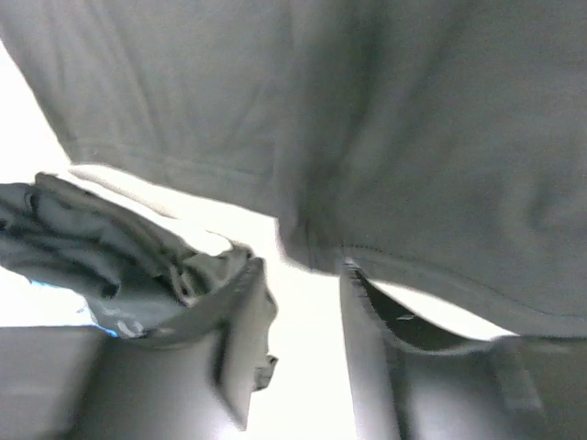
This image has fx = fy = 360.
### The spot at (x=398, y=23) is how far from the camera? Answer in a sentence.
The spot at (x=398, y=23) lies at roughly 10.8 cm from the camera.

### Quick one: depth of the spot at (x=208, y=46)? Answer in a sentence.
The photo places the spot at (x=208, y=46) at a depth of 14.9 cm.

### Report the point-to-point distance between the spot at (x=398, y=23) and the spot at (x=67, y=137). Answer in a sentence.
The distance of the spot at (x=398, y=23) from the spot at (x=67, y=137) is about 25.3 cm.

### distance from camera to the spot at (x=365, y=315)? Answer in a sentence.
The camera sees the spot at (x=365, y=315) at a depth of 8.6 cm.

### Looking at this photo, what's the depth of the spot at (x=394, y=233)? Answer in a sentence.
The spot at (x=394, y=233) appears at a camera distance of 16.0 cm.

